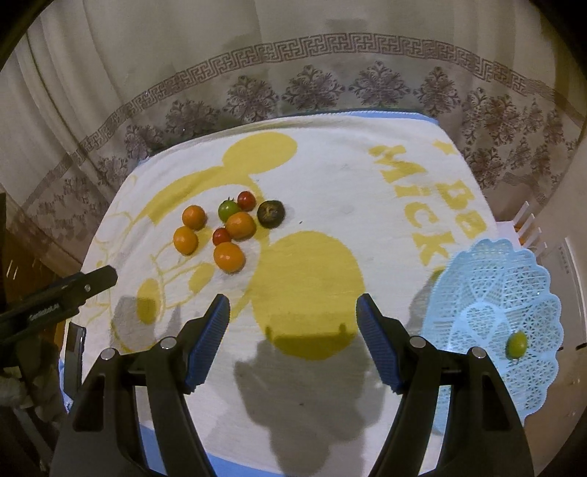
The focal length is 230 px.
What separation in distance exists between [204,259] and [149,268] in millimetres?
109

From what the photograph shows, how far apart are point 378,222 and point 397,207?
3.8 cm

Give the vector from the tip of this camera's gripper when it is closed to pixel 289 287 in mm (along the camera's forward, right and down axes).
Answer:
(131, -3, 19)

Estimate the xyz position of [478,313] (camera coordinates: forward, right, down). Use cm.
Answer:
(18.0, 21.3, 8.4)

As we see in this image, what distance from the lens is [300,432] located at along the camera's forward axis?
17.0 cm

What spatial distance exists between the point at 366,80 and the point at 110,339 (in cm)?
72.4

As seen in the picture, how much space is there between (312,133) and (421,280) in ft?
1.092

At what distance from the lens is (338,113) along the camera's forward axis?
1.588 ft

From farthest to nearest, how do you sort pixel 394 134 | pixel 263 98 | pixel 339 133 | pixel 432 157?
pixel 263 98 → pixel 339 133 → pixel 394 134 → pixel 432 157

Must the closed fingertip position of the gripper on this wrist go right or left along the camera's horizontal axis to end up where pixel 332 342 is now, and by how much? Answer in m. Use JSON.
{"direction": "right", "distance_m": 0.043}

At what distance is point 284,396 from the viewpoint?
19.6cm

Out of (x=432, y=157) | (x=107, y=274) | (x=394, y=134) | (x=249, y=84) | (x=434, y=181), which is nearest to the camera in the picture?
(x=107, y=274)

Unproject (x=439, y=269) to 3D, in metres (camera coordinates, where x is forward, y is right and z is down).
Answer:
(0.222, 0.175, 0.035)

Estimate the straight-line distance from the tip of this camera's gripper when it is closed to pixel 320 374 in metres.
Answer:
0.129

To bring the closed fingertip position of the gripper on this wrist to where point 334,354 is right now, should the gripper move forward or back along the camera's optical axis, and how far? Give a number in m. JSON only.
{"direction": "forward", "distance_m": 0.080}

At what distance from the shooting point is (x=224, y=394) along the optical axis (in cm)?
20.5

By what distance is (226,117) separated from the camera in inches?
19.61

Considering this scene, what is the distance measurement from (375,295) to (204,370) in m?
0.200

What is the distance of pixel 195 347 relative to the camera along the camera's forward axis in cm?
7.4

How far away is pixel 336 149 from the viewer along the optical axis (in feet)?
1.188

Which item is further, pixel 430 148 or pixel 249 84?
pixel 249 84

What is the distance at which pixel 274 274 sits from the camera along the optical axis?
0.274 m

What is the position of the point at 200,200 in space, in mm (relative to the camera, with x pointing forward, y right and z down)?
(369, -158, -69)

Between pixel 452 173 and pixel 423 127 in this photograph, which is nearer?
pixel 452 173

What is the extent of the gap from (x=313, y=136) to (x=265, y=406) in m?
0.439

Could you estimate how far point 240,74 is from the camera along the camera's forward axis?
40.3 cm

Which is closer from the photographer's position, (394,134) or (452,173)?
(452,173)
